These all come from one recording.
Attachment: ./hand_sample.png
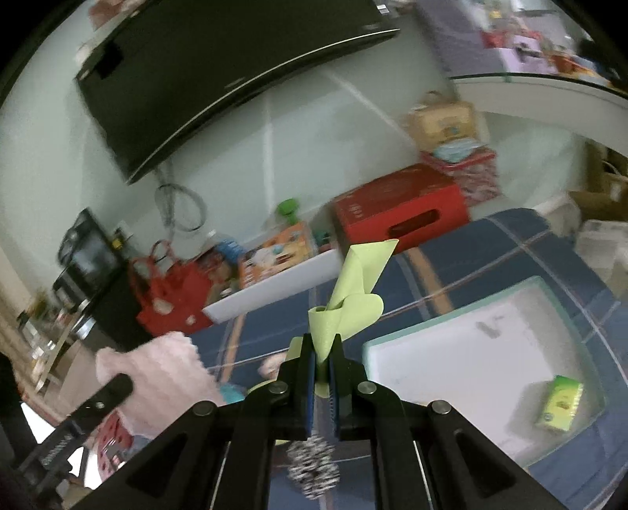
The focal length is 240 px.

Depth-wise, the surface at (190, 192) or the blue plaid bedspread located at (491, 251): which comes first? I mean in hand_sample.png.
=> the blue plaid bedspread located at (491, 251)
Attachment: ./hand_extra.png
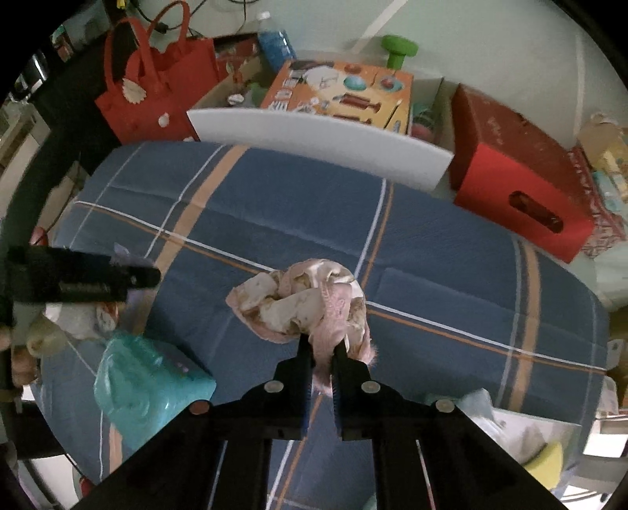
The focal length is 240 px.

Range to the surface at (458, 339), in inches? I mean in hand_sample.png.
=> ~11.4 inches
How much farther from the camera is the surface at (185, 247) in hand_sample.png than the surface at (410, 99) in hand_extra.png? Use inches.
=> 22.3 inches
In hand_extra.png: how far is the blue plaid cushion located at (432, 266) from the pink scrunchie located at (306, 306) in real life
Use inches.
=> ~6.7 inches
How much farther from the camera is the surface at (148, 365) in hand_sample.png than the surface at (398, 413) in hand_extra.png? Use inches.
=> 3.9 inches
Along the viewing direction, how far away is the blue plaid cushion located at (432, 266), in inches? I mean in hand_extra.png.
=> ~9.1 inches
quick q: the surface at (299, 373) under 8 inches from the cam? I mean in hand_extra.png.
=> yes
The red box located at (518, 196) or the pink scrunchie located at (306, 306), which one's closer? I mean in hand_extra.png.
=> the pink scrunchie
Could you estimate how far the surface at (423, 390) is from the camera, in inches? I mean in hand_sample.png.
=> ~10.5 inches
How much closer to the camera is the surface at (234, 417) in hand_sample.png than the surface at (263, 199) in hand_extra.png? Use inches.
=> 7.6 inches
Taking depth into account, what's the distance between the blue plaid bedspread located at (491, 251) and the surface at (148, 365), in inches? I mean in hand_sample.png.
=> ~20.7 inches
